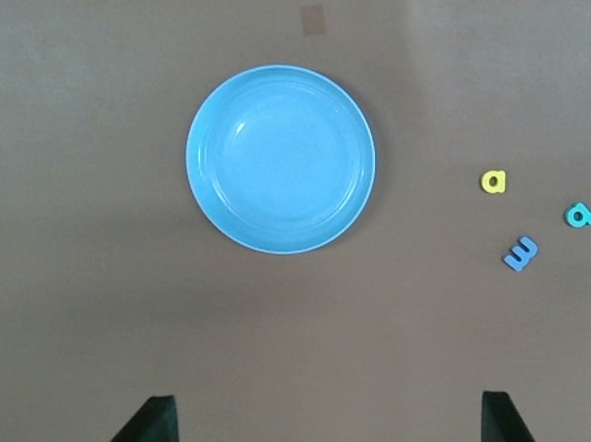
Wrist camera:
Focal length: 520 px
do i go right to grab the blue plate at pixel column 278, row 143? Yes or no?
no
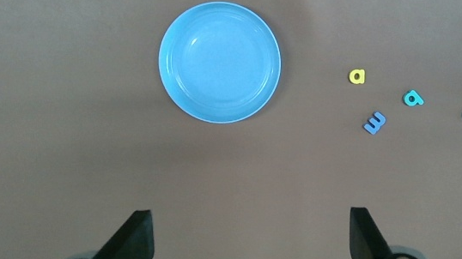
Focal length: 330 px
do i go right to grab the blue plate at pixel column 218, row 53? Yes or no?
no
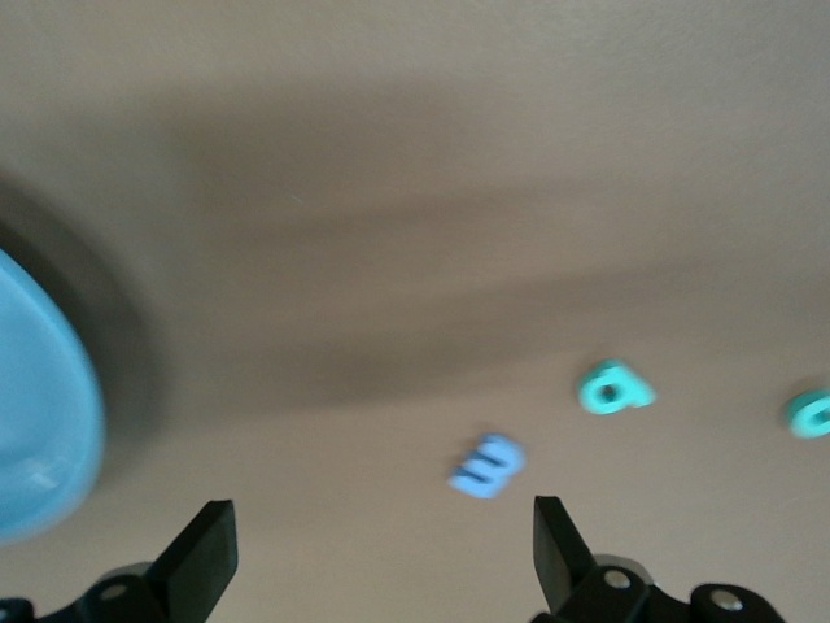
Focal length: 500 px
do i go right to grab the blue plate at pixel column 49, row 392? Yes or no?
no
